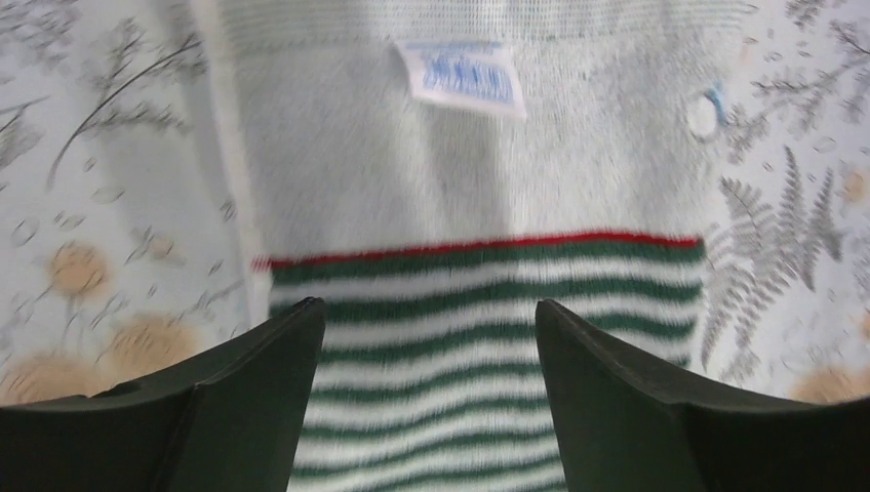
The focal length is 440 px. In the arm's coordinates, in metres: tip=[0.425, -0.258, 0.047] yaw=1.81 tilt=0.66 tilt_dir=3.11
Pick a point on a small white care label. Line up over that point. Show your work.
Small white care label: pixel (463, 77)
Spot straight below the gripper: (413, 275)
Error right in the image ≈ 0.020 m
Error up in the image ≈ 0.078 m
Image right, in the arm's axes = (cos(yaw), sin(yaw)) = (cos(1.81), sin(1.81)) = (-0.237, 0.972)
Image up, in the arm's axes = (-sin(yaw), cos(yaw)) = (-0.972, -0.237)
Move = error right × image right + error up × image up = 0.020 × (-0.237, 0.972) + 0.078 × (-0.972, -0.237) = (-0.081, 0.001) m
New position = tip + move = (0.425, -0.258) + (-0.081, 0.001) = (0.344, -0.257) m
Length of the move = √((-0.081)² + 0.001²) = 0.081 m
Lined up before the move (within 0.02 m)? 0.081 ≥ 0.02, so no
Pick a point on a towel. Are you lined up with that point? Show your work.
Towel: pixel (436, 214)
Spot straight below the gripper: (413, 275)
Error right in the image ≈ 0.010 m
Error up in the image ≈ 0.025 m
Image right, in the arm's axes = (cos(yaw), sin(yaw)) = (cos(1.81), sin(1.81)) = (-0.237, 0.972)
Image up, in the arm's axes = (-sin(yaw), cos(yaw)) = (-0.972, -0.237)
Move = error right × image right + error up × image up = 0.010 × (-0.237, 0.972) + 0.025 × (-0.972, -0.237) = (-0.027, 0.004) m
New position = tip + move = (0.425, -0.258) + (-0.027, 0.004) = (0.398, -0.254) m
Length of the move = √((-0.027)² + 0.004²) = 0.027 m
Lined up (within 0.02 m)? 0.027 ≥ 0.02, so no
